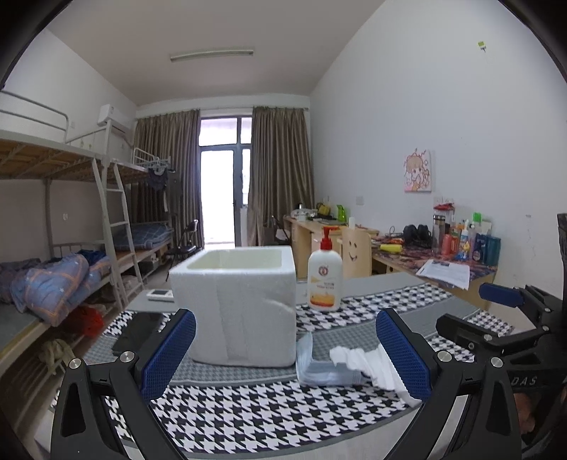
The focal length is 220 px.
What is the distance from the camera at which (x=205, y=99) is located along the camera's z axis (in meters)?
3.170

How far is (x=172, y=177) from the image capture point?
3067 millimetres

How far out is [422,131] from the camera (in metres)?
1.172

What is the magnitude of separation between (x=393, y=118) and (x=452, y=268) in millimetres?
1402

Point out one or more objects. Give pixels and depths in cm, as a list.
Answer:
- houndstooth tablecloth (265,414): 21.5 cm
- soft tissue pack (326,364): 26.2 cm
- white foam box (241,304): 27.9 cm
- lotion pump bottle (324,276): 47.1 cm
- dark phone (138,333): 34.5 cm
- small white remote (160,294): 51.8 cm

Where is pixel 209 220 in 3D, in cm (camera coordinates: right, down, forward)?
(-135.0, -46.7, 374.9)

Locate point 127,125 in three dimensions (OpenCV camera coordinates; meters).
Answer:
(-2.823, -2.177, 2.696)

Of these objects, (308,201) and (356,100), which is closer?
(356,100)

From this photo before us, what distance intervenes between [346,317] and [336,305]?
37 mm

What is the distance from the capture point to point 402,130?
1.382m

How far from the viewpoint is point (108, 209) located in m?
2.563

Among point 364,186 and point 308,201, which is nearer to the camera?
point 364,186

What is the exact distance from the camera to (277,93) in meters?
3.388

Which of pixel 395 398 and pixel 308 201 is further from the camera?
pixel 308 201

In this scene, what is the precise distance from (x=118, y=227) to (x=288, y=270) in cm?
377.8

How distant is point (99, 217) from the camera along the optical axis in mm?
2346

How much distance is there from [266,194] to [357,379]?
11.711 feet

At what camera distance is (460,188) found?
958mm
